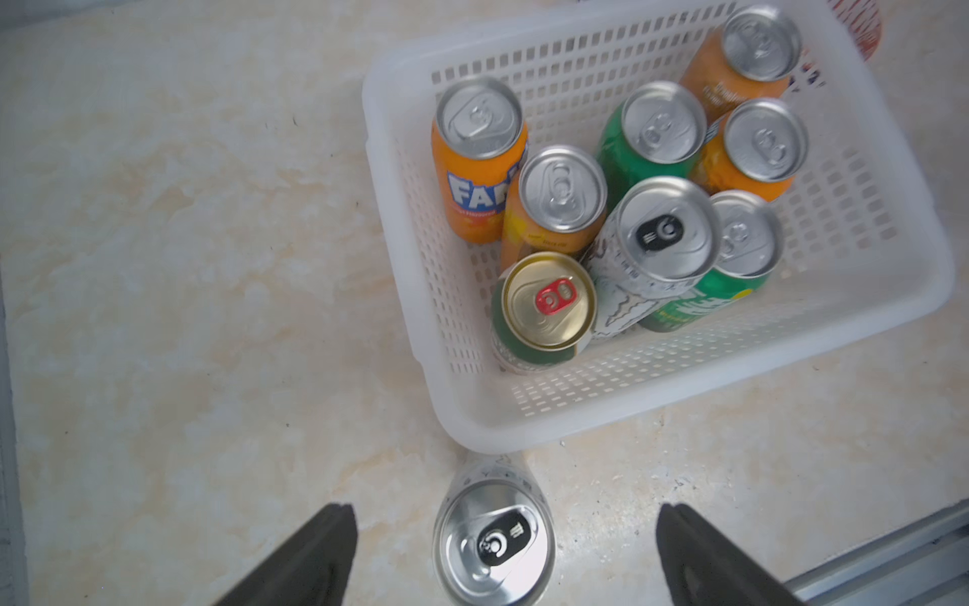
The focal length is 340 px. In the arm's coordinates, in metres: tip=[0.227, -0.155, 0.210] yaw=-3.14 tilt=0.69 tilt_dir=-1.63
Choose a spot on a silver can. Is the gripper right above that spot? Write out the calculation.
Silver can: pixel (492, 528)
Spot straight below the gripper: (485, 455)
Error right in the picture ≈ 0.002 m
Error up in the picture ≈ -0.025 m
Picture right, in the arm's axes = (cos(yaw), sin(yaw)) = (cos(-3.14), sin(-3.14)) = (-1.000, -0.002)
Picture up, in the arm's axes = (-sin(yaw), cos(yaw)) = (0.002, -1.000)
Move = error right × picture right + error up × picture up = 0.002 × (-1.000, -0.002) + (-0.025) × (0.002, -1.000) = (-0.002, 0.025) m
Goal = tip + move = (0.227, -0.155) + (-0.002, 0.025) = (0.225, -0.130) m
Length of the move = √((-0.002)² + 0.025²) = 0.025 m
Lined up (within 0.02 m)? 0.025 ≥ 0.02, so no
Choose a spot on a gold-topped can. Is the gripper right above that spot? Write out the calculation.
Gold-topped can: pixel (543, 299)
Spot straight below the gripper: (485, 455)
Error right in the picture ≈ 0.032 m
Error up in the picture ≈ 0.077 m
Picture right, in the arm's axes = (cos(yaw), sin(yaw)) = (cos(-3.14), sin(-3.14)) = (-1.000, -0.002)
Picture up, in the arm's axes = (-sin(yaw), cos(yaw)) = (0.002, -1.000)
Move = error right × picture right + error up × picture up = 0.032 × (-1.000, -0.002) + 0.077 × (0.002, -1.000) = (-0.032, -0.077) m
Goal = tip + move = (0.227, -0.155) + (-0.032, -0.077) = (0.195, -0.232) m
Length of the move = √((-0.032)² + (-0.077)²) = 0.083 m
Lined up (within 0.02 m)? 0.083 ≥ 0.02, so no
